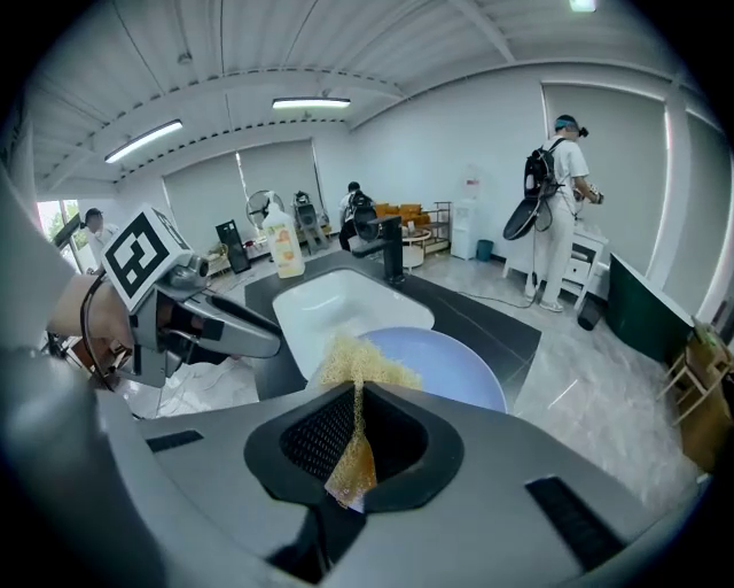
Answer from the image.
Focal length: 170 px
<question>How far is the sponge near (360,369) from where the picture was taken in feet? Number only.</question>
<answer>0.4</answer>
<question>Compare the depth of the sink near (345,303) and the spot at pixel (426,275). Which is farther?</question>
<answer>spot at pixel (426,275)</answer>
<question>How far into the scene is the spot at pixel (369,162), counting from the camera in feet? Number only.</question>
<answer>10.9</answer>
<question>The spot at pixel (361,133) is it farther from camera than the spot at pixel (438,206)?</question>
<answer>Yes</answer>
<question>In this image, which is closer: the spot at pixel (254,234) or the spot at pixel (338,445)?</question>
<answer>spot at pixel (338,445)</answer>
